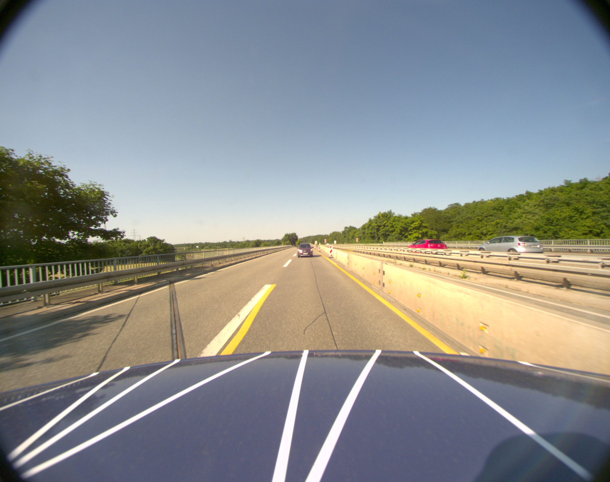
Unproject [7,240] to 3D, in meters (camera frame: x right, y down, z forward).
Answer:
(-9.53, -0.09, 6.83)

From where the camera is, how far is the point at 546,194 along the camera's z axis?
38202 mm

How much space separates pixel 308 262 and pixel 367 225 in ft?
199

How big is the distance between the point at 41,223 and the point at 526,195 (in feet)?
210

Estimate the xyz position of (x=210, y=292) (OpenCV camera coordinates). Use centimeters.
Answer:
(-334, 170, 744)

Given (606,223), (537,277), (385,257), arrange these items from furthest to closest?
(606,223) > (385,257) > (537,277)

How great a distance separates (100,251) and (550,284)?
18052mm

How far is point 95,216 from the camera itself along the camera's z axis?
9.67 m

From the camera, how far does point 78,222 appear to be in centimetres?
895

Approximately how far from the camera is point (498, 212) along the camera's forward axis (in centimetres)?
4638

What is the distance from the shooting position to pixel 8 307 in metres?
4.31

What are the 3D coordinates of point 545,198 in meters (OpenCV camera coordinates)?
(40.74, -7.71, 36.43)

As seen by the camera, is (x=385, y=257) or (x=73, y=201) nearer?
(x=73, y=201)

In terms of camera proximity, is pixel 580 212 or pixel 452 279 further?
pixel 580 212

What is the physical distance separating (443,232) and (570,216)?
1192 inches

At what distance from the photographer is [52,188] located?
818 centimetres

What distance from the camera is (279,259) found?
2120 cm

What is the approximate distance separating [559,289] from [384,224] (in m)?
60.1

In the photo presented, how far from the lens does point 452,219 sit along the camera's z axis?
62.7 metres

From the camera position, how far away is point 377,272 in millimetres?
6565

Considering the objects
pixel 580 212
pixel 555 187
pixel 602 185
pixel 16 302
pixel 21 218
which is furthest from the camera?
pixel 555 187

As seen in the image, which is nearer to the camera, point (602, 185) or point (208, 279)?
point (208, 279)

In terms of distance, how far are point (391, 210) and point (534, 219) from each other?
1343 inches
